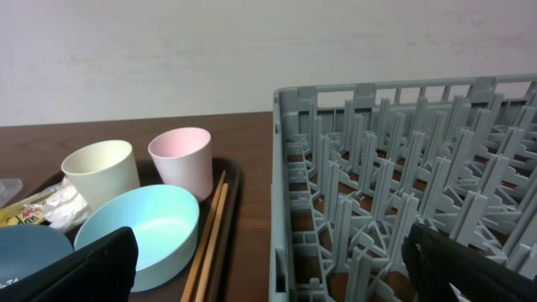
How far apart are the jaw tips and the white cup seen at (x=105, y=173)?
=> 10.8 in
How far are the fingers' ends from the pink cup seen at (x=179, y=148)?
=> 12.1 in
Is the light-blue bowl seen at (x=157, y=209) less than 4.7 in from where the fingers end? Answer yes or no.
=> no
